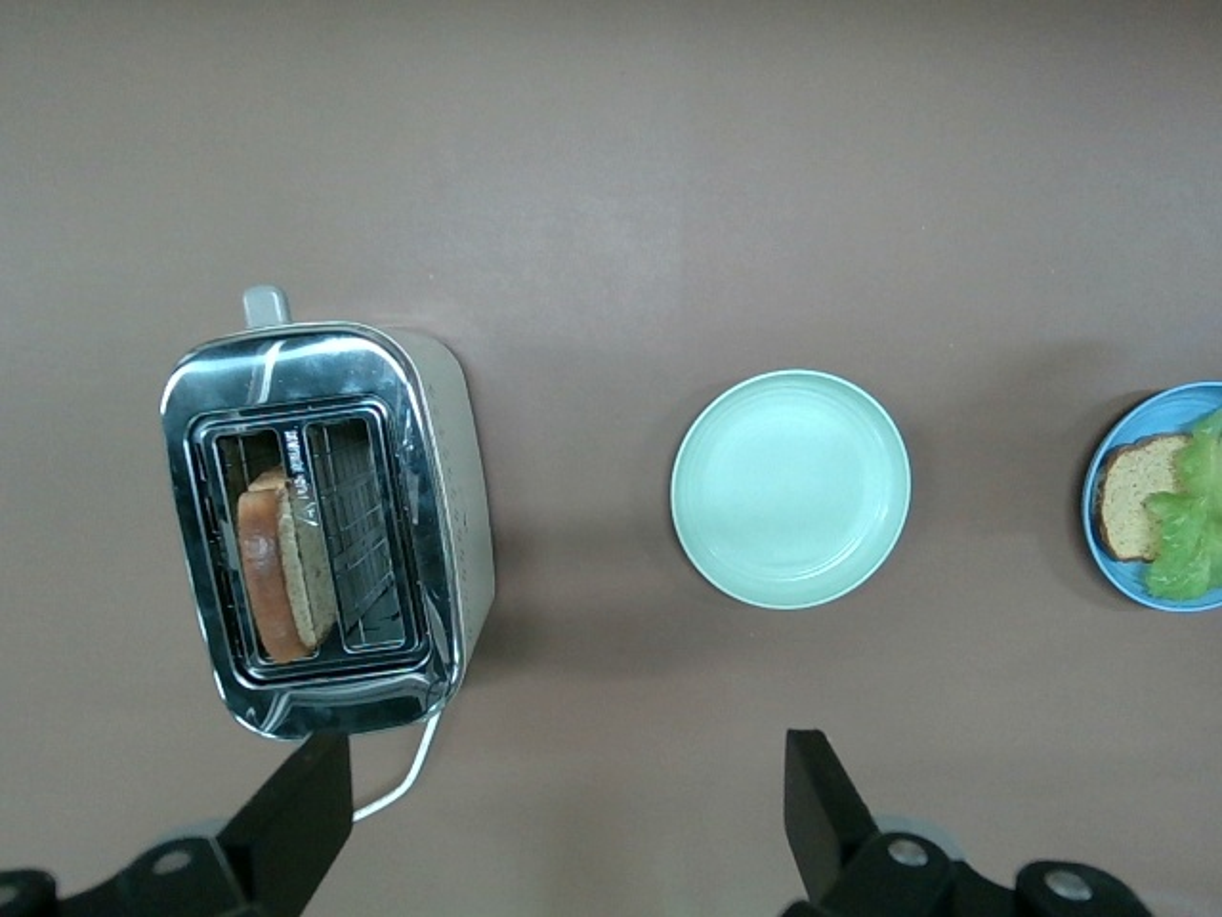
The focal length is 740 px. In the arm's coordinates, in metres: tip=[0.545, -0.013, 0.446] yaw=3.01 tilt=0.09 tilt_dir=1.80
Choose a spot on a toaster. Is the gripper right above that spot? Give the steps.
Toaster: pixel (354, 409)
Going straight down, the gripper lands at: (587, 449)
Error right in the picture ≈ -0.129 m
Error up in the picture ≈ 0.053 m
Picture right, in the arm's axes = (cos(yaw), sin(yaw)) = (cos(3.01), sin(3.01)) = (-0.991, 0.131)
Picture up, in the arm's axes = (-sin(yaw), cos(yaw)) = (-0.131, -0.991)
Move = error right × picture right + error up × picture up = -0.129 × (-0.991, 0.131) + 0.053 × (-0.131, -0.991) = (0.121, -0.069) m
Target = tip + move = (0.545, -0.013) + (0.121, -0.069) = (0.666, -0.082) m
Length of the move = √(0.121² + (-0.069)²) = 0.139 m
Lined up (within 0.02 m)? 0.139 ≥ 0.02, so no
